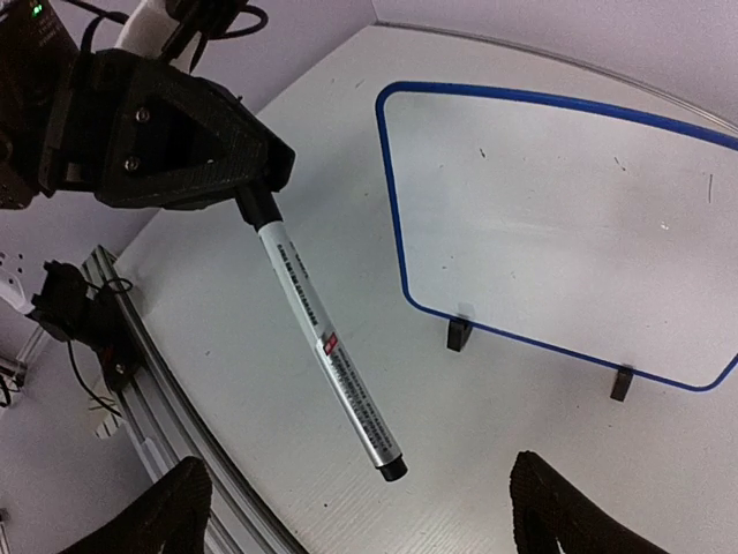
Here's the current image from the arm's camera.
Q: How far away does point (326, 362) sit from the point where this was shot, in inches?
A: 5.1 inches from the camera.
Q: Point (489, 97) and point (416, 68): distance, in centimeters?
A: Straight line: 47.5 centimeters.
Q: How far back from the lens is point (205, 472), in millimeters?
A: About 90 millimeters.
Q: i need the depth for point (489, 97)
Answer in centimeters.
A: Estimated at 19.8 centimeters.
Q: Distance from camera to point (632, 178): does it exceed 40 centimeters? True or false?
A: false
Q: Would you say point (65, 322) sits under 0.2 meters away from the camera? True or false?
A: false
